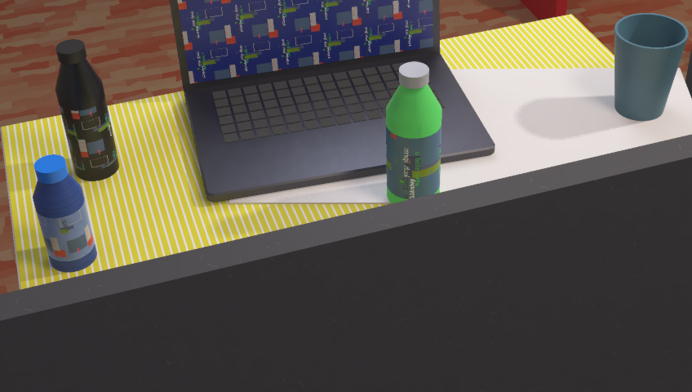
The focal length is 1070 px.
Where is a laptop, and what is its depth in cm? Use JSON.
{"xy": [308, 89], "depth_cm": 131.1}
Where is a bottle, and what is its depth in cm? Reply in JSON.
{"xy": [63, 216], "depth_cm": 104.1}
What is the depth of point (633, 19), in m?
1.244
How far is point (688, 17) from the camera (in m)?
3.118
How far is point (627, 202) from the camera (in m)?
0.630
